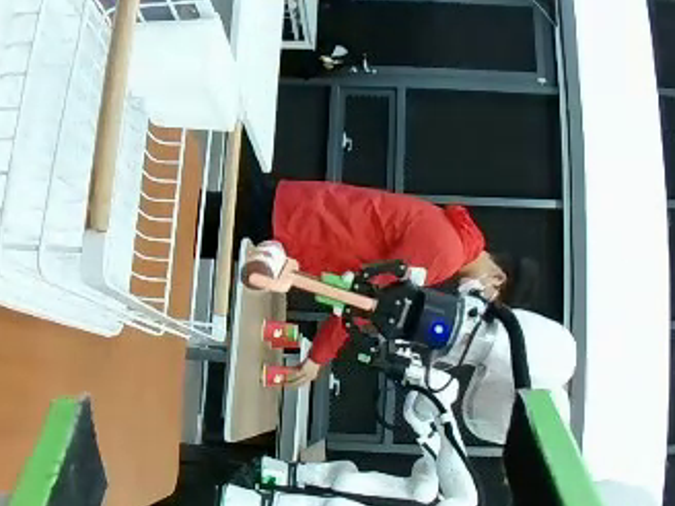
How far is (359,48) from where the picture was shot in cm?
364.4

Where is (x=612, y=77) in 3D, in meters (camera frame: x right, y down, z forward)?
(1.318, -0.820, 3.330)

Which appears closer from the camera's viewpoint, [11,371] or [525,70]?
[11,371]

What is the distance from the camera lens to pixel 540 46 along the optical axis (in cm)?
359.6

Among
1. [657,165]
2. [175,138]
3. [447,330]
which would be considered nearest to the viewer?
[447,330]

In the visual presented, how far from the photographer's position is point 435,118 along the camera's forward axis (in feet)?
11.679

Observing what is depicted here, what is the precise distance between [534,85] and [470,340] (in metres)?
2.875

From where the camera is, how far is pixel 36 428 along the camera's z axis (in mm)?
632

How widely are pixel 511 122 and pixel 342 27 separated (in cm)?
97.6

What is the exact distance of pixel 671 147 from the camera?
3339mm

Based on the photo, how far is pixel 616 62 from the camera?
10.967 ft

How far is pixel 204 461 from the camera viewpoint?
1.729 meters

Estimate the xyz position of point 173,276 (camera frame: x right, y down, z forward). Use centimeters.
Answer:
(-25.0, 3.8, 112.5)

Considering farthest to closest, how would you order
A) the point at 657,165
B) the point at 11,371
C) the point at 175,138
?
the point at 657,165, the point at 175,138, the point at 11,371

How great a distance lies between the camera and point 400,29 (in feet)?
11.995

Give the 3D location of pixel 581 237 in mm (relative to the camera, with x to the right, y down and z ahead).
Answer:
(1106, -60, 3265)

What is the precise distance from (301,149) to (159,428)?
2.615 m

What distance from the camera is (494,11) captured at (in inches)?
143.59

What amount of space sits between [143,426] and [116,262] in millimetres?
258

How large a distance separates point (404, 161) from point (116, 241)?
2.779 metres

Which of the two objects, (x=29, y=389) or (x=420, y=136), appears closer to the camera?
(x=29, y=389)

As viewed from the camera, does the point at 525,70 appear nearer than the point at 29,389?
No

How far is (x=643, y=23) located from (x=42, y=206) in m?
3.450
